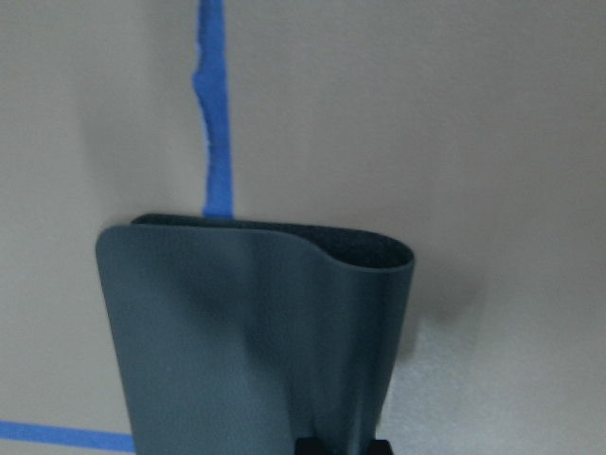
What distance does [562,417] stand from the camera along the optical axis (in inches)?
6.16

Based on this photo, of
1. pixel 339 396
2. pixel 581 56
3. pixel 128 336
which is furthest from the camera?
pixel 128 336

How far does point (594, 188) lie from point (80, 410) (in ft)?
0.660

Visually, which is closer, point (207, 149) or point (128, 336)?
point (207, 149)

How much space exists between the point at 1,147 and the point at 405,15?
12.8 cm

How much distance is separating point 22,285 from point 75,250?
0.091ft

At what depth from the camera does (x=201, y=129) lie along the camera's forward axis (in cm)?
12.9

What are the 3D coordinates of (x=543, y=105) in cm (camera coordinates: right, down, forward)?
(6.5, -3.2, 11.8)

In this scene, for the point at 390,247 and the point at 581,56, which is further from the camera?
the point at 390,247

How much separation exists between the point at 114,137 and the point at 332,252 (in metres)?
0.076

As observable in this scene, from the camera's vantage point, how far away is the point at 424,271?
0.140 meters

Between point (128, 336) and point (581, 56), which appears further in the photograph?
point (128, 336)

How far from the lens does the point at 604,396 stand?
0.497 ft

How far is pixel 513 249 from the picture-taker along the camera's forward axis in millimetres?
134

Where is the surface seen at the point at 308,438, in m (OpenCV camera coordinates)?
(0.002, 0.070, 0.144)

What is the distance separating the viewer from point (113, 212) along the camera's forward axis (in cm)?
14.2

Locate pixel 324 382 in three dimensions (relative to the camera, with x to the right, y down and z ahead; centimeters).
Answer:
(0.7, 4.9, 13.8)

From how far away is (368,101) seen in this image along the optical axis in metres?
0.122

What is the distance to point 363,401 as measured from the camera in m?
0.134

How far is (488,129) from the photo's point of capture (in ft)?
0.398

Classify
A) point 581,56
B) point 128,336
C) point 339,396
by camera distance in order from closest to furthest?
point 581,56
point 339,396
point 128,336

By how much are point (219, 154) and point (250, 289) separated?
4.5cm

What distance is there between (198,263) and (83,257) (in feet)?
0.136
